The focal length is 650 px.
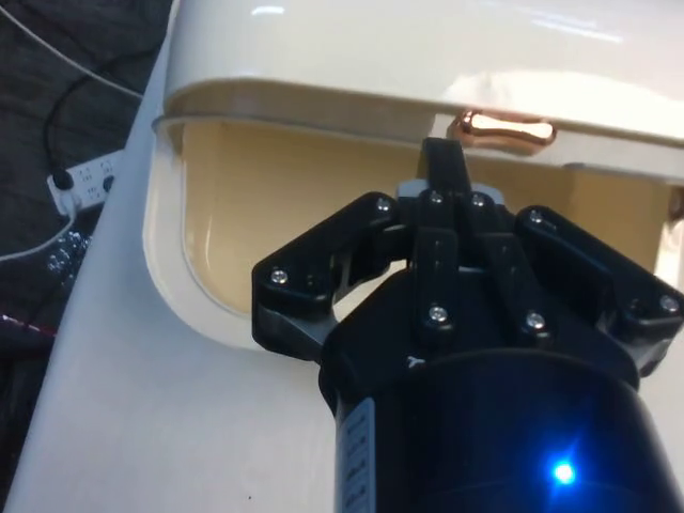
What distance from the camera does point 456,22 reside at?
0.30m

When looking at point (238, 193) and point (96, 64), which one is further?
point (96, 64)

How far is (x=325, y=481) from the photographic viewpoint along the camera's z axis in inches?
20.84

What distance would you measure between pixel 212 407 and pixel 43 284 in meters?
0.95

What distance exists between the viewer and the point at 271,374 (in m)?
0.53

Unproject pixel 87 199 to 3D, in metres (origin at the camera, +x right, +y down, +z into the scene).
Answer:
(-0.514, -0.137, 1.310)

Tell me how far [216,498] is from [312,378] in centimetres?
12.0

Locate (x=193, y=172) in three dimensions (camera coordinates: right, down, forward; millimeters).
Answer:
(-93, -59, 405)

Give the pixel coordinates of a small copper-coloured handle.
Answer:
[502, 128]

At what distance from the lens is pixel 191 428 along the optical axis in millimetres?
523

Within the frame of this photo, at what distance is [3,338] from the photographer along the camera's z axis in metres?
1.30

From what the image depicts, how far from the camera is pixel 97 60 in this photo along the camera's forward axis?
1.37 metres

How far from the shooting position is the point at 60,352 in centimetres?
52.4

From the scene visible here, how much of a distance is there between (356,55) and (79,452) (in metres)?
0.39

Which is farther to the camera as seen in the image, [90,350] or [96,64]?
[96,64]

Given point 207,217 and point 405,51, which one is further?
point 207,217

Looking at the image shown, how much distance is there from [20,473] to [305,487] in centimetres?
22.1

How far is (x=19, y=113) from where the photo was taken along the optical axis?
4.428ft
